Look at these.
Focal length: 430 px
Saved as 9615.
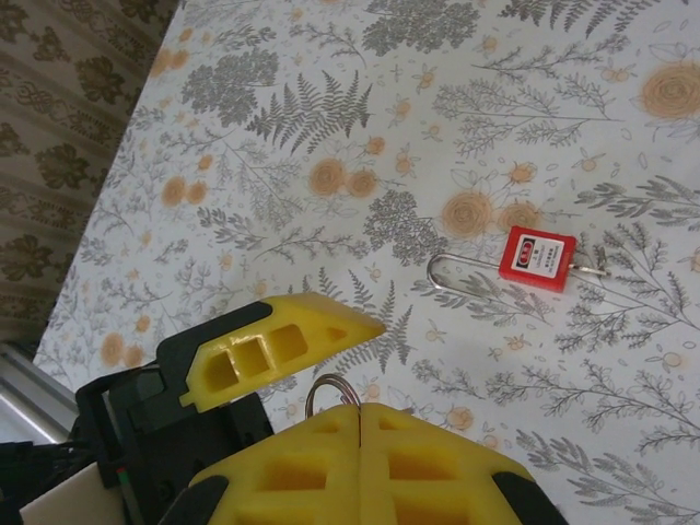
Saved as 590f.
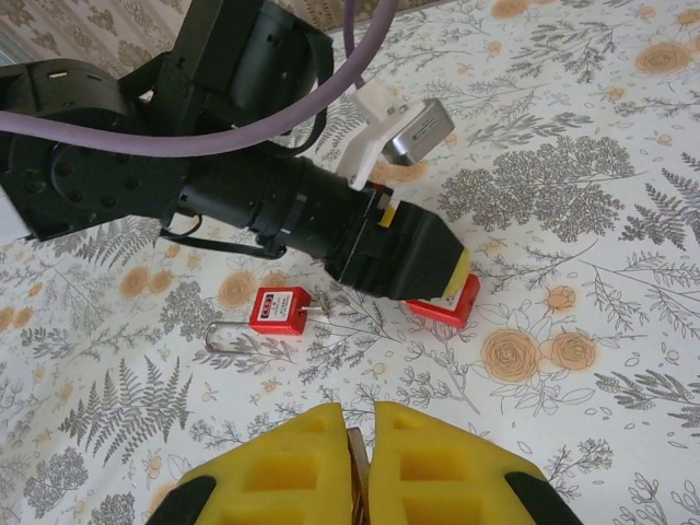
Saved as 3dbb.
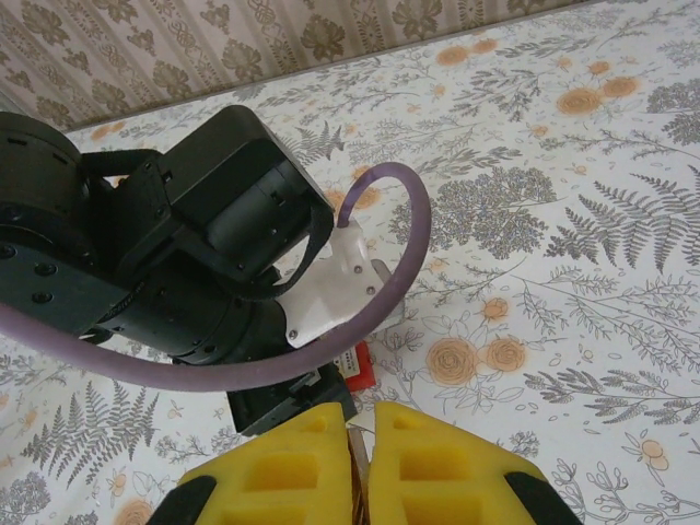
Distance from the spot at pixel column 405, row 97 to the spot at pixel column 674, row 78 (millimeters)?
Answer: 277 mm
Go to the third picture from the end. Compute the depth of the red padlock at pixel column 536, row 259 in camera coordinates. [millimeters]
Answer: 305 mm
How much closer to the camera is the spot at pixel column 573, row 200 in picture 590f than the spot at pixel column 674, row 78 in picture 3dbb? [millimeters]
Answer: 72 mm
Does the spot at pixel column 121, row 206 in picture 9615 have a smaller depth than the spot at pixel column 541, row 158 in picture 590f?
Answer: nope
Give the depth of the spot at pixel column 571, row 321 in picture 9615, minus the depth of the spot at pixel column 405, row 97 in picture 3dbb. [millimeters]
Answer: -227 mm
